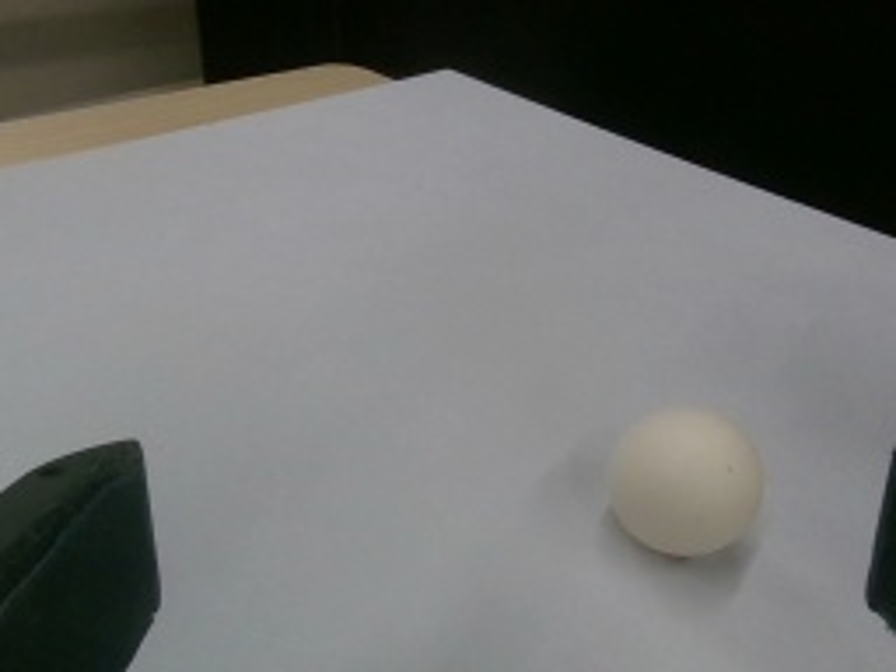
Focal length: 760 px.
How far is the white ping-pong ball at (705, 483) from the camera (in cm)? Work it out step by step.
True size ≈ 3.7 cm
Opposite edges: (610, 483), (761, 483)
Apparent size = 761 - 610 = 151 px
Distance = focal length × true size / apparent size = 760 × 3.7 / 151 = 18.6 cm
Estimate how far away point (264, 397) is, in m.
0.241
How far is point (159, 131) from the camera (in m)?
0.434
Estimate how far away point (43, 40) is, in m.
1.359
